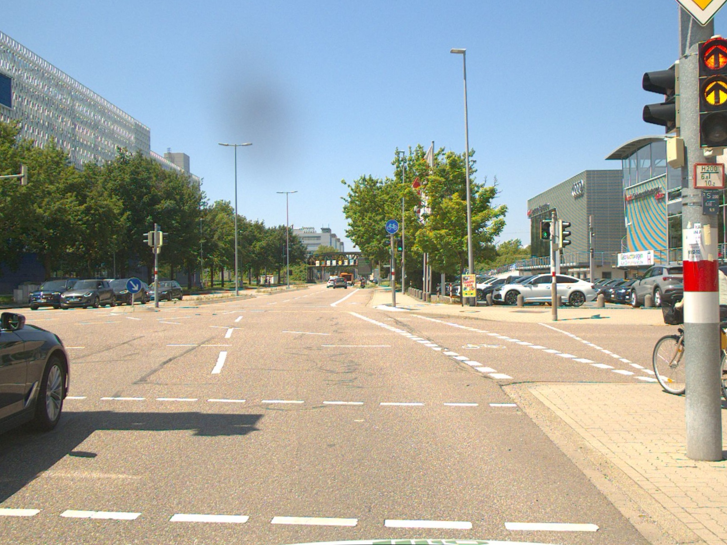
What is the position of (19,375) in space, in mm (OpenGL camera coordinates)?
(-2751, -789, -5993)

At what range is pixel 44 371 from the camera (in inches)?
259

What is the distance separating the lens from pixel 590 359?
12360 mm

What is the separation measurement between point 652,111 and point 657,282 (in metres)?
23.2

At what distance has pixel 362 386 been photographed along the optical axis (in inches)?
378

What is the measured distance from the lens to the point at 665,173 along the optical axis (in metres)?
53.9

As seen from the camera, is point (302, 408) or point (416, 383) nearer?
point (302, 408)

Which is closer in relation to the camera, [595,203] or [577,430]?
[577,430]

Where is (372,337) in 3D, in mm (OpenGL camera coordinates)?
(210, -1415, -16788)

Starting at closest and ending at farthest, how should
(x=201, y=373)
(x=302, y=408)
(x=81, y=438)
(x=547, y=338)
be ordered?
(x=81, y=438)
(x=302, y=408)
(x=201, y=373)
(x=547, y=338)

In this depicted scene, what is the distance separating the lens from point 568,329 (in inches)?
740

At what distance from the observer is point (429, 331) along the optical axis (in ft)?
59.1

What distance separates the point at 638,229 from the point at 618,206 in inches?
611

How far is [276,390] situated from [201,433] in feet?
7.96

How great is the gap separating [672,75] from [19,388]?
592 cm

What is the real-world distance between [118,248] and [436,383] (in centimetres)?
7503

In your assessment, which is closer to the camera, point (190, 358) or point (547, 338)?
point (190, 358)

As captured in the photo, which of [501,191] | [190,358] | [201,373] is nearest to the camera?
[201,373]

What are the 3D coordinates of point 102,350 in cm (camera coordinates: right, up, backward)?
(-497, -142, -1423)

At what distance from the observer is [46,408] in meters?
6.76

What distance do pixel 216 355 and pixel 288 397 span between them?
4.74m

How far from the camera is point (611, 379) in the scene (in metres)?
10.0

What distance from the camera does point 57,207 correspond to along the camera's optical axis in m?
54.1
